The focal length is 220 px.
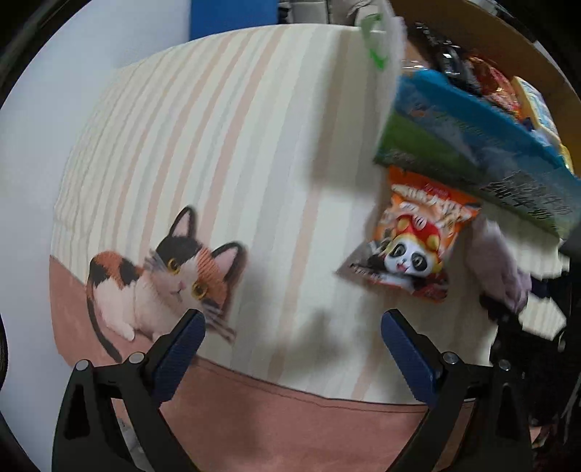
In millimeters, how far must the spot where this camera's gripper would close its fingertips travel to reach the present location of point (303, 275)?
61

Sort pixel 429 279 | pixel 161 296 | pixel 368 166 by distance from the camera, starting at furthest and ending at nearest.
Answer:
1. pixel 161 296
2. pixel 368 166
3. pixel 429 279

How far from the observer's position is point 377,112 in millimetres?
185

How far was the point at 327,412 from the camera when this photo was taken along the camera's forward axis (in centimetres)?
17.7

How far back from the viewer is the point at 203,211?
20.8 cm

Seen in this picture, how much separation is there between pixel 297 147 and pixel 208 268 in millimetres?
143

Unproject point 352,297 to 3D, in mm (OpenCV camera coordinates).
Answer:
(52, 43, 182)

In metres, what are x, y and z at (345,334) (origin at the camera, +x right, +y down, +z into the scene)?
(0.047, 0.077, 0.180)

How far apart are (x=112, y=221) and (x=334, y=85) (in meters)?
0.33

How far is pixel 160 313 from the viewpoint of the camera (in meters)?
0.21

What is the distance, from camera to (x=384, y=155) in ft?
0.51

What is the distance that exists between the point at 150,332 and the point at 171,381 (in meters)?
0.20

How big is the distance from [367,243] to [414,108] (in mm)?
113

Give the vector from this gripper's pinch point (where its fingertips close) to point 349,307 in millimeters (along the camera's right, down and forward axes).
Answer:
(49, 17, 51)

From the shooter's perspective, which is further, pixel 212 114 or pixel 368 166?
pixel 212 114

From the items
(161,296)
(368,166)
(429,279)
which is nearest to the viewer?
(429,279)

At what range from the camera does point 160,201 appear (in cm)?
21.7

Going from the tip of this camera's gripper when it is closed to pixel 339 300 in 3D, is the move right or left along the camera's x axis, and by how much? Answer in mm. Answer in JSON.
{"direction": "right", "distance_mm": 41}

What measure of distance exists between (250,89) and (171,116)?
0.11 metres

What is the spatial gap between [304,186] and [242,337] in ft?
0.49

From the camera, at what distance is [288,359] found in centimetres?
18.6

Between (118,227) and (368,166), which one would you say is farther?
(118,227)

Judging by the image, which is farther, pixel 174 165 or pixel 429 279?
pixel 174 165

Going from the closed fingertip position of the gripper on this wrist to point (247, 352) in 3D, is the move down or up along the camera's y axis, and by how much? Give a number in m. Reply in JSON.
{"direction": "down", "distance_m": 0.066}

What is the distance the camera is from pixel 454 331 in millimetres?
163

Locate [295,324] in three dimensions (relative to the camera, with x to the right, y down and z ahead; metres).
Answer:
(0.004, 0.068, 0.188)

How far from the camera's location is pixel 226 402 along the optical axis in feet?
0.64
